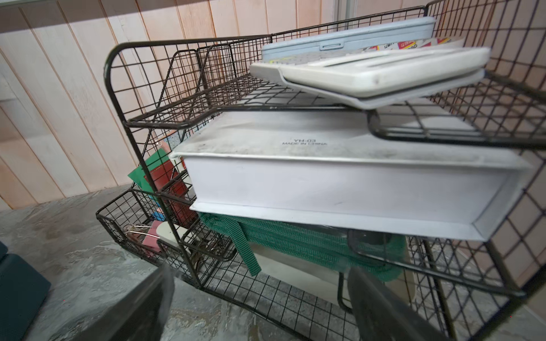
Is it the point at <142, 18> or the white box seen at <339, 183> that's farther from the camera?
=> That's the point at <142, 18>.
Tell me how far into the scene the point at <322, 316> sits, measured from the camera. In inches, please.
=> Around 8.0 in.
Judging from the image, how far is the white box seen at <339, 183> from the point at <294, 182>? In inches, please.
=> 1.0 in or so.
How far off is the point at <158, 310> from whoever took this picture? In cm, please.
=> Approximately 8.5 cm.
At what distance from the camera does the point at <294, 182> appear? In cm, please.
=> Looks like 11.8 cm.
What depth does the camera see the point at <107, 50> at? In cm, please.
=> It's 41.2 cm away.
